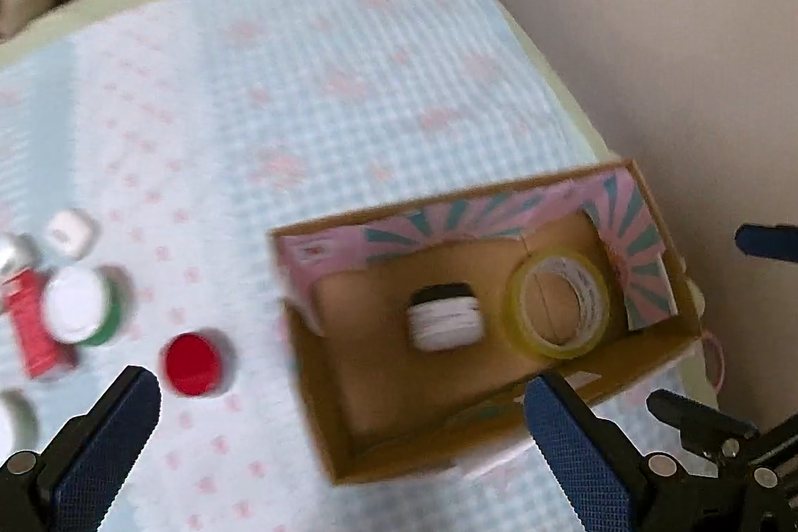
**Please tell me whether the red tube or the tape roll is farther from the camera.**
The tape roll.

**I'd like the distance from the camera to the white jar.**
32.2 cm.

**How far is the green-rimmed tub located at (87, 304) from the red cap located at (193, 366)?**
12.0 cm.

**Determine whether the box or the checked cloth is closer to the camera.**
The box.

